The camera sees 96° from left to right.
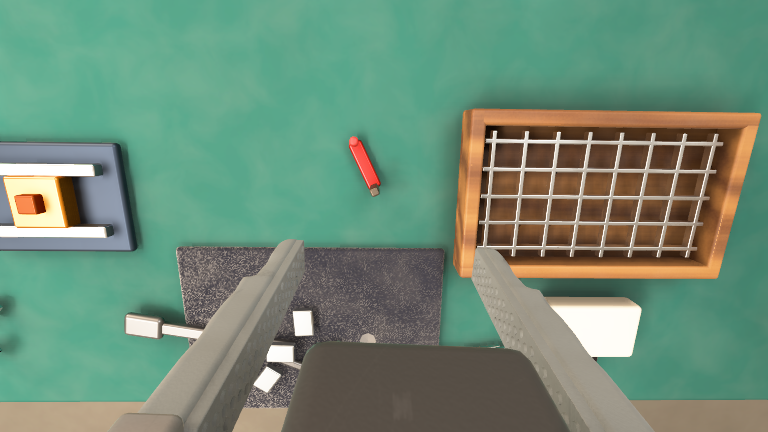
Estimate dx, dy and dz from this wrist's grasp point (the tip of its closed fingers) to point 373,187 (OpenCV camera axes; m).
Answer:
(-0.012, -0.047, 0.151)

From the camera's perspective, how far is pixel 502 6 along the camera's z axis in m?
0.32

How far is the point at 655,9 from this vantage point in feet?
1.05

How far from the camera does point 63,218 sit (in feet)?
1.07

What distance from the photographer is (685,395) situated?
425 mm

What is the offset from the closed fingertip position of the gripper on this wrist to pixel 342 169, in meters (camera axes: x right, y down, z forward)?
(-0.044, -0.068, 0.182)

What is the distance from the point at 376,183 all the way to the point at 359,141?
4.3 cm

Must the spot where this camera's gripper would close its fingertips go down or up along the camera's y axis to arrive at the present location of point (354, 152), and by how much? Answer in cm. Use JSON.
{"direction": "up", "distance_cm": 8.3}

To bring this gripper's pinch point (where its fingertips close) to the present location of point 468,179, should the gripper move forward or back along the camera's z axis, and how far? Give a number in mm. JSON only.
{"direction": "forward", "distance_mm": 151}

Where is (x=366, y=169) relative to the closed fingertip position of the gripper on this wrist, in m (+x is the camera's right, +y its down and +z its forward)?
(-0.020, -0.067, 0.174)

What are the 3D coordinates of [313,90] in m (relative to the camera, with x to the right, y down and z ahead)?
(-0.067, -0.119, 0.330)

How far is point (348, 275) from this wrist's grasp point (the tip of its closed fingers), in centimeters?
21.0

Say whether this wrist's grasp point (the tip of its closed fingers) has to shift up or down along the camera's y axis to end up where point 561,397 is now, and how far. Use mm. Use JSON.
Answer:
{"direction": "down", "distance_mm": 23}

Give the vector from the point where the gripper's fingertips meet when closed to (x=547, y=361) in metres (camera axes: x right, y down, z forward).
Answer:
(0.041, 0.018, -0.074)

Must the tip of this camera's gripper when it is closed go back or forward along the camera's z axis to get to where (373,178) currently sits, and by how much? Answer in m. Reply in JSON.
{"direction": "forward", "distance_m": 0.177}

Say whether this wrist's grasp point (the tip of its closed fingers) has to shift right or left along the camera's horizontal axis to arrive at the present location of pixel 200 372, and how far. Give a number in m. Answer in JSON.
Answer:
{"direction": "left", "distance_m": 0.046}

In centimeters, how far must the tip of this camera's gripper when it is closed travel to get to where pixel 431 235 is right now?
20.6

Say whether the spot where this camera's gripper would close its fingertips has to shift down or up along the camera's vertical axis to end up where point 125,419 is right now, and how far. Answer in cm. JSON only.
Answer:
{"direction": "down", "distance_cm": 1.8}
